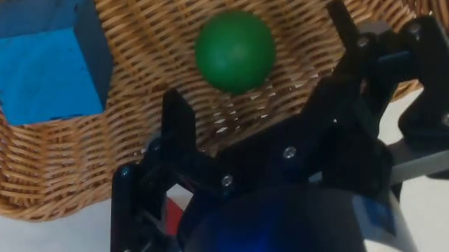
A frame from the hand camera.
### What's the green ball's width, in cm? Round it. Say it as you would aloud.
Four centimetres.

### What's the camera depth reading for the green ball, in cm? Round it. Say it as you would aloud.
Twenty-four centimetres.

